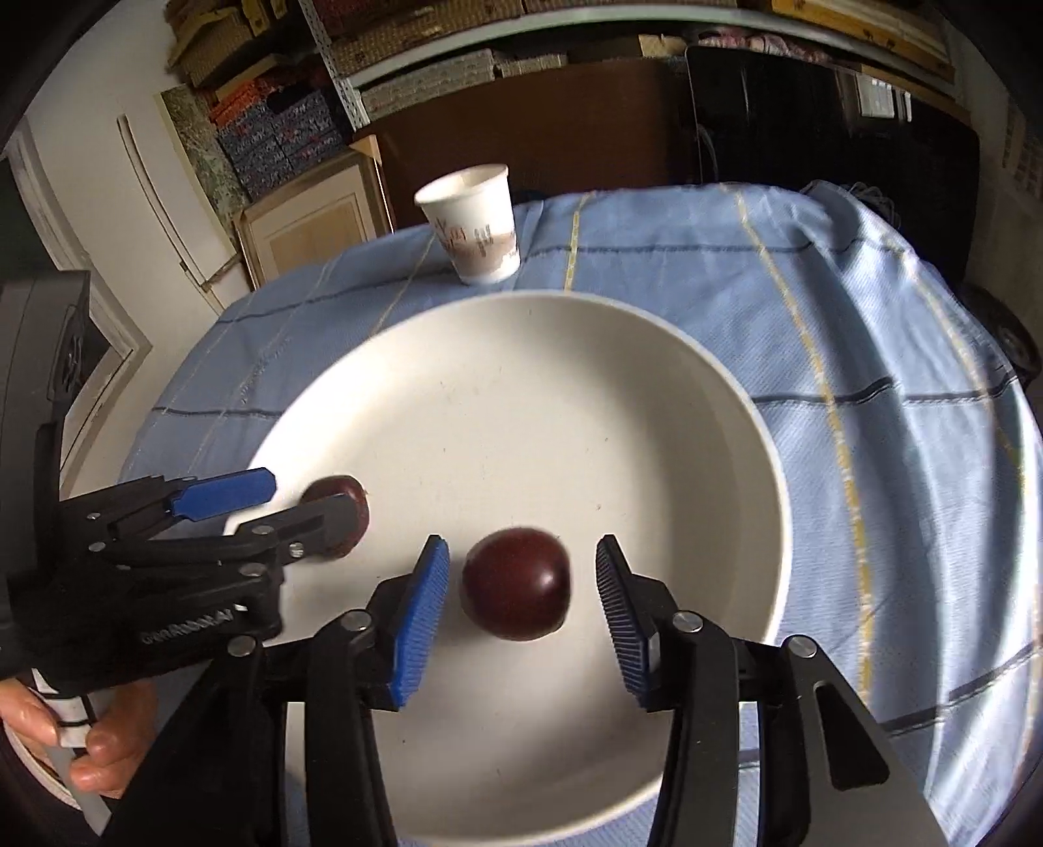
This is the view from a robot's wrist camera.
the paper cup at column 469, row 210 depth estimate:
24.7 centimetres
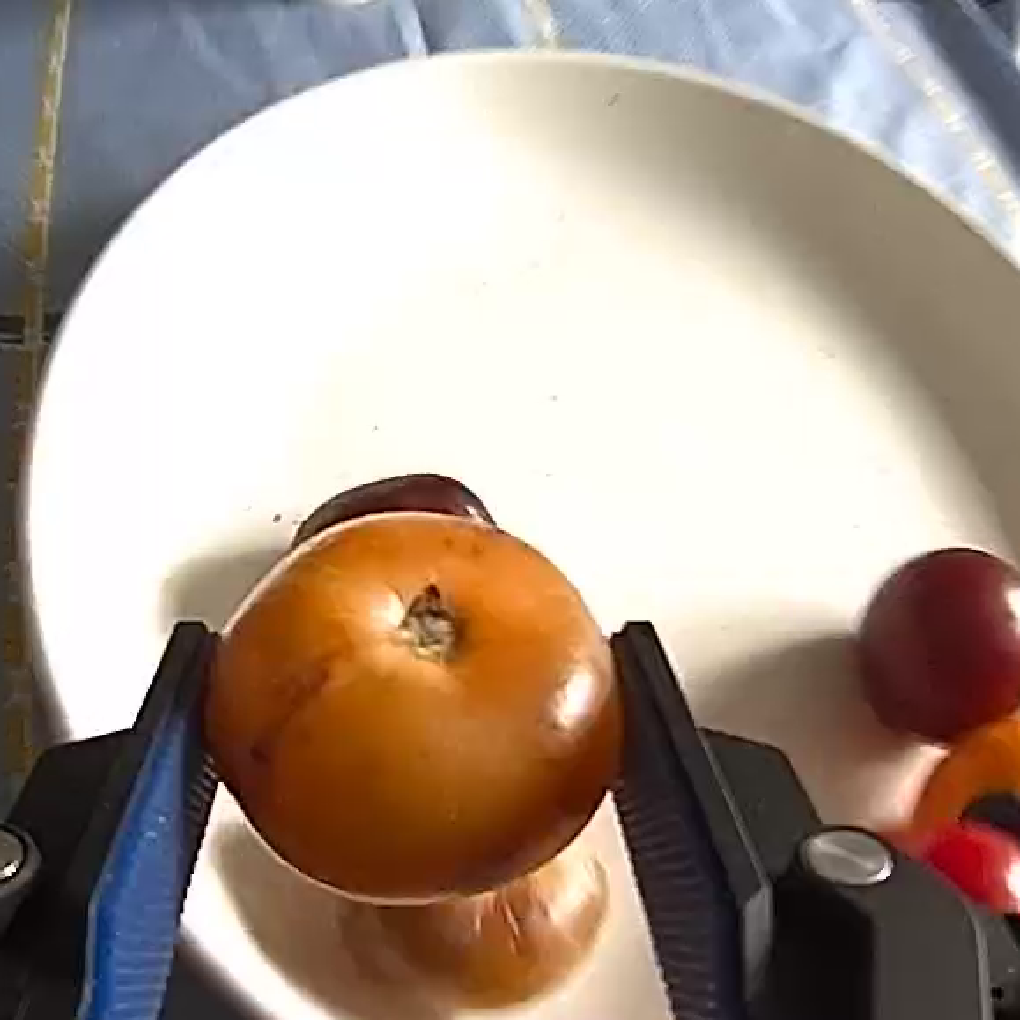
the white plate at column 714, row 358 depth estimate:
25.8 centimetres
